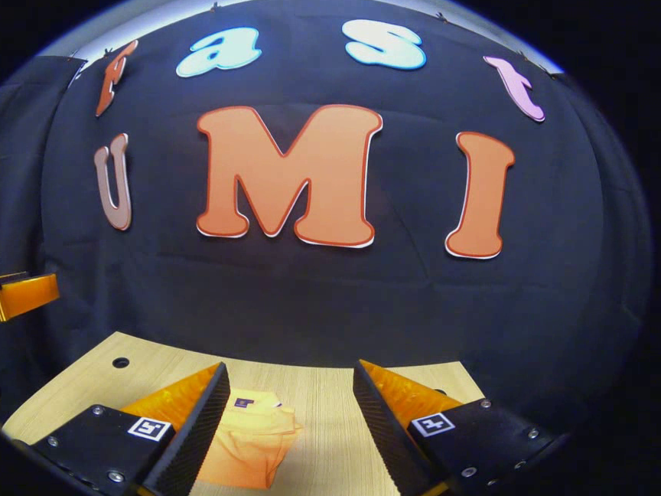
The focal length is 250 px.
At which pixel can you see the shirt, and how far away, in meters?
(252, 445), 0.270 meters

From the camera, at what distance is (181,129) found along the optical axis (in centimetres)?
40.1

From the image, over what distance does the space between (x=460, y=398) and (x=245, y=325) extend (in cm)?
57.3

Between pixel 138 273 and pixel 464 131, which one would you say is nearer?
pixel 464 131

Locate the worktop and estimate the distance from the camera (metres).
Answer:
(329,442), 0.311 metres

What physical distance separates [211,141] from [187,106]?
0.134 metres

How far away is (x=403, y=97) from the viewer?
1.287 feet

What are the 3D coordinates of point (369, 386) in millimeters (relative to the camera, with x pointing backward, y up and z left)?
(-110, -82, -24)

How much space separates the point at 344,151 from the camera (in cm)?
42.4

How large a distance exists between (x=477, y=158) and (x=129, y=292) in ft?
3.086

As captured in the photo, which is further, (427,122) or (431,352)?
(431,352)

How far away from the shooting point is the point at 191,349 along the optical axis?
0.548 m

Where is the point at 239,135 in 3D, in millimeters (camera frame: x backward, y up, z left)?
(-410, 255, 165)

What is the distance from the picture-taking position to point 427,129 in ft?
1.347

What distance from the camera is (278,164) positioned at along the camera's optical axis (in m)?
0.427

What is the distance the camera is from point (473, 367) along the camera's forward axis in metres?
0.567

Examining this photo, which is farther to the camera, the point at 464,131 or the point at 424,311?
the point at 424,311

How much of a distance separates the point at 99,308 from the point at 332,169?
0.833 m

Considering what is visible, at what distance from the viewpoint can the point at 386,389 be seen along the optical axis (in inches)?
4.08
